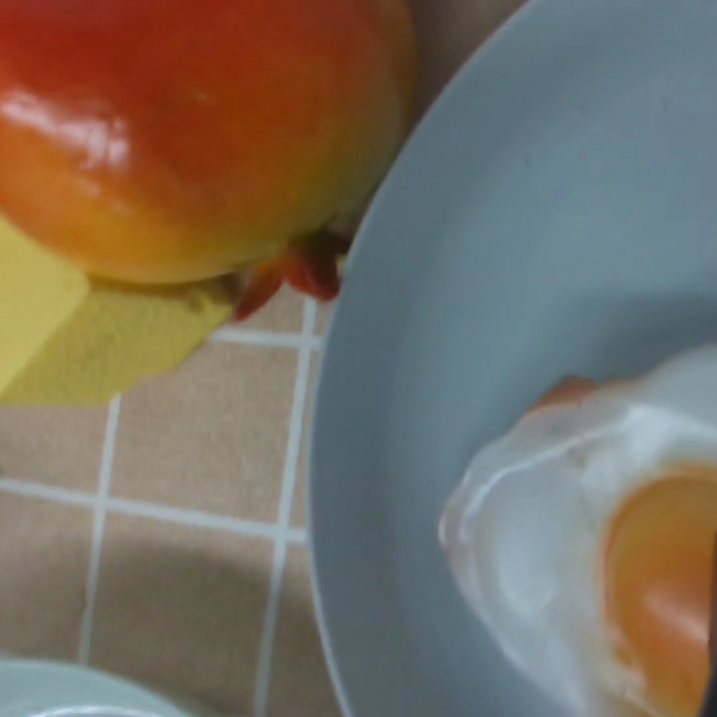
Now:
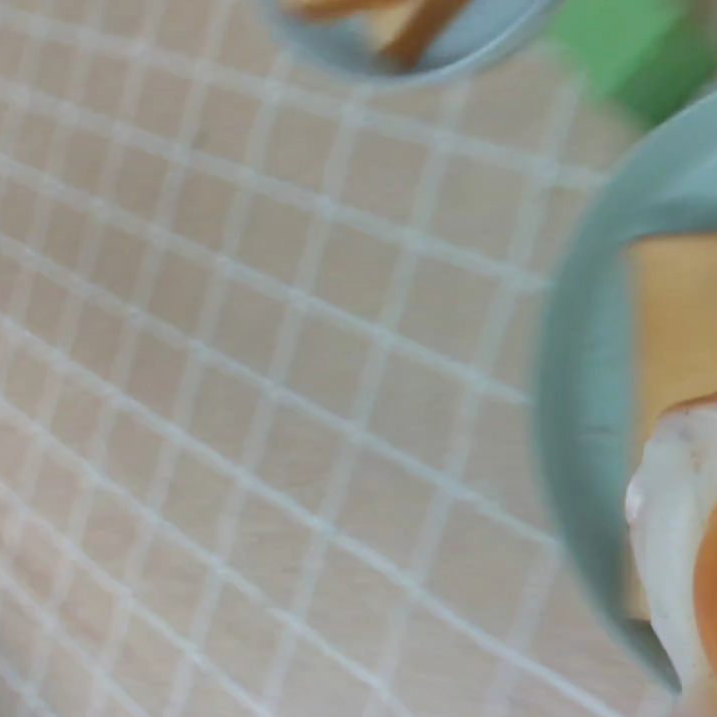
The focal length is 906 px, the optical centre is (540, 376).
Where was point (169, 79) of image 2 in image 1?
out of view
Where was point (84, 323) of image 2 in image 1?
out of view
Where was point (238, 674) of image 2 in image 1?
out of view
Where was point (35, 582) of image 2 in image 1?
out of view
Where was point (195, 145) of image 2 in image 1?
out of view
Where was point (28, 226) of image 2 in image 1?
out of view
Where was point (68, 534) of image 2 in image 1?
out of view
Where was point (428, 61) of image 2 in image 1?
out of view
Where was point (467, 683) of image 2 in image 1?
out of view
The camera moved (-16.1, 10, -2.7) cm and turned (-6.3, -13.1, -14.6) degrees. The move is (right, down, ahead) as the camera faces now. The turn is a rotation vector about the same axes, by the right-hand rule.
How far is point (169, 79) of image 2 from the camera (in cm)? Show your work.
Match in image 1: out of view, so can't triangulate
Depth ≈ 44.6 cm
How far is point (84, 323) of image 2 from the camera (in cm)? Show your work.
Match in image 1: out of view, so can't triangulate
Depth ≈ 46.6 cm
